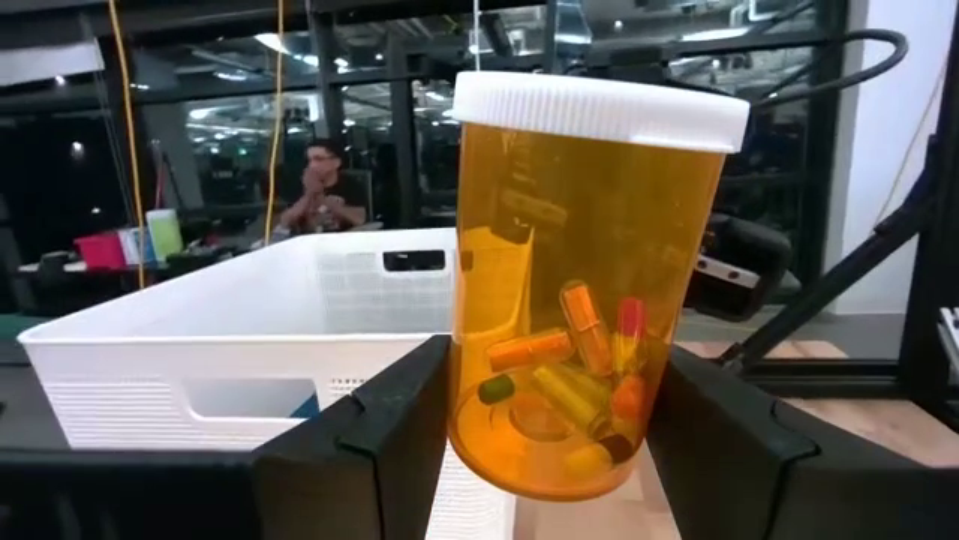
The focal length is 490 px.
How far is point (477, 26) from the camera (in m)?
3.267
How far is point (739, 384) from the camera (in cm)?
7.9
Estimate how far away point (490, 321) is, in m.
0.082
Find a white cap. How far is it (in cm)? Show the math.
Position in the image: (585, 107)
Opposite edges: (456, 92), (745, 126)
Size in the image = √((745 - 456)² + (126 - 92)²) = 291 px
True size ≈ 4.2 cm
Depth = focal length · true size / size in the image = 490 · 4.2 / 291 = 7.1 cm
